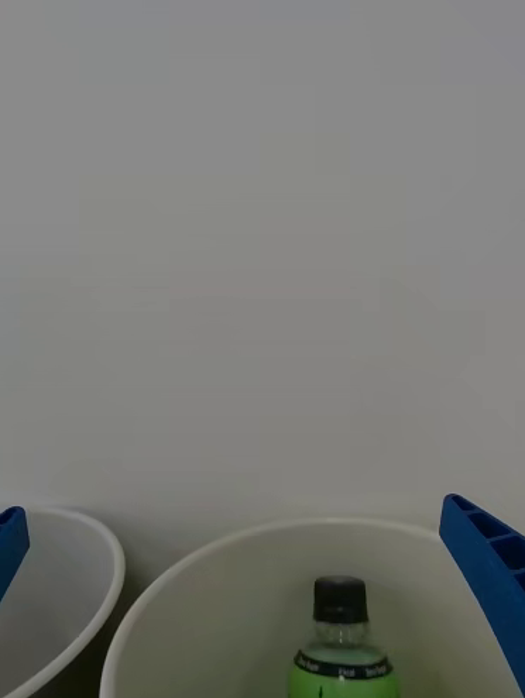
Query: Please tell me whether pixel (404, 106) or pixel (229, 456) is farther from the camera.
A: pixel (404, 106)
B: pixel (229, 456)
Result: B
Query: If you stretched a string from pixel (347, 601) straight to pixel (158, 265), how long would it be?
A: 20.4 cm
B: 10.2 cm
Result: A
Query: How far back from the lens is pixel (158, 265)?
A: 54.0 cm
B: 18.6 cm
C: 31.7 cm
Result: C
